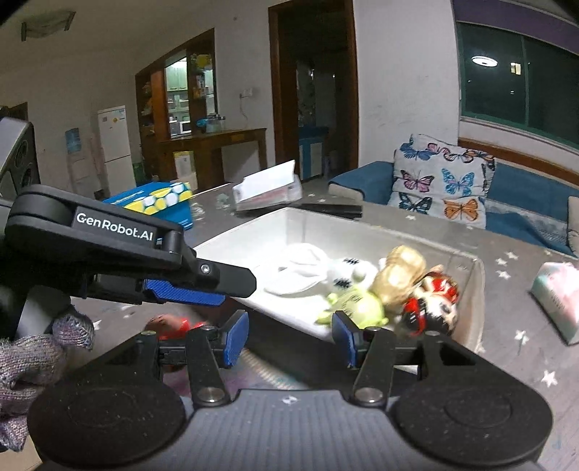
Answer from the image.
Looking at this photo, is the surface at (239, 215) or the surface at (391, 136) farther from where the picture was taken?
The surface at (391, 136)

closer to camera: the surface at (131, 120) or the surface at (454, 88)?
The surface at (454, 88)

Say the depth of the surface at (324, 32).
8.7 ft

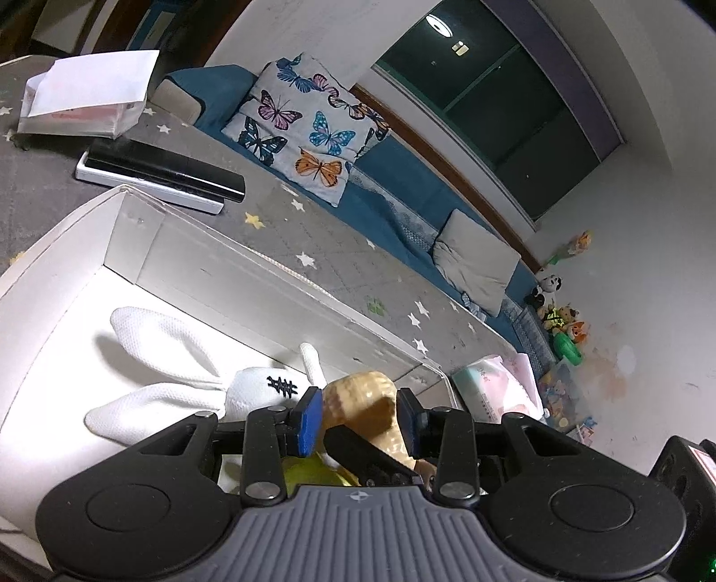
Looking at this photo, is the surface at (88, 301) or the surface at (545, 339) farther from where the picture was taken?
The surface at (545, 339)

closer to camera: the surface at (468, 44) or the surface at (321, 104)?
The surface at (321, 104)

Say the depth of the surface at (560, 187).
8.4 ft

